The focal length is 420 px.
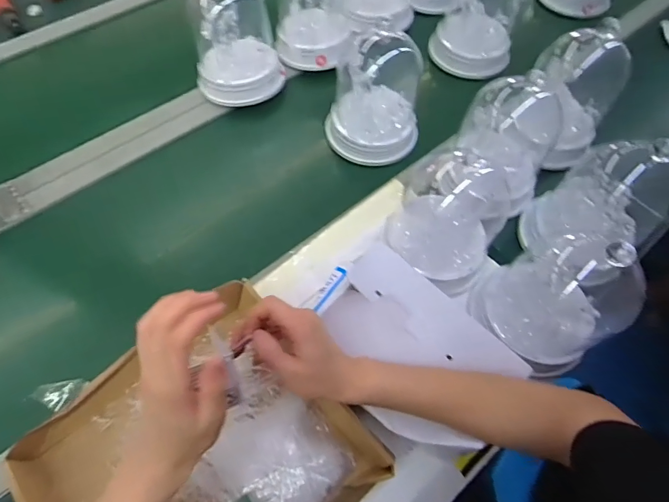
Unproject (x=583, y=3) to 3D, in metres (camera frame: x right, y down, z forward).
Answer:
(0.531, -0.529, 0.897)

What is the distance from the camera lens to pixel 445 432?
16.90 inches

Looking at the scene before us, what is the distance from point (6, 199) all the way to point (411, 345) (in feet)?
2.130

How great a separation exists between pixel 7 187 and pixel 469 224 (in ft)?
2.348

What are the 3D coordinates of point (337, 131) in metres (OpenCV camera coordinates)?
(0.006, -0.202, 0.706)

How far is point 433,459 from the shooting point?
497 mm

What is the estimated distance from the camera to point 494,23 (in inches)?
30.21

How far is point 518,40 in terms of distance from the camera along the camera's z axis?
1.011m

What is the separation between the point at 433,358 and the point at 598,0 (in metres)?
0.866

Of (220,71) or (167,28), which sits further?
(167,28)

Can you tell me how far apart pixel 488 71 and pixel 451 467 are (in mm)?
694

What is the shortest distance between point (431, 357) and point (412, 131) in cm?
39.5

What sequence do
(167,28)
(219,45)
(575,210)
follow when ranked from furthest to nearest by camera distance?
(167,28), (219,45), (575,210)

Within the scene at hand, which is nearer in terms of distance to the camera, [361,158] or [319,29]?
[361,158]

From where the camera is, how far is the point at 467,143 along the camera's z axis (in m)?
0.618

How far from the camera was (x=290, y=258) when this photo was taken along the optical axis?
0.605m

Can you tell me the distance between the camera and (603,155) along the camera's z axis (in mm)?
528

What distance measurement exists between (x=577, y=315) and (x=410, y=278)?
212mm

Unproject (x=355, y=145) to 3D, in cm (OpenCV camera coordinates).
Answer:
(3.6, -17.6, 70.1)

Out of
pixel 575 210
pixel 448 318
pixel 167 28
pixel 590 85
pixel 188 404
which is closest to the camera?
pixel 188 404

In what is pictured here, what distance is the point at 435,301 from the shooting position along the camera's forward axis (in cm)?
49.4

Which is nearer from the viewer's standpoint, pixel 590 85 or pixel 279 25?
pixel 590 85

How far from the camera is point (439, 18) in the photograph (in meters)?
0.815
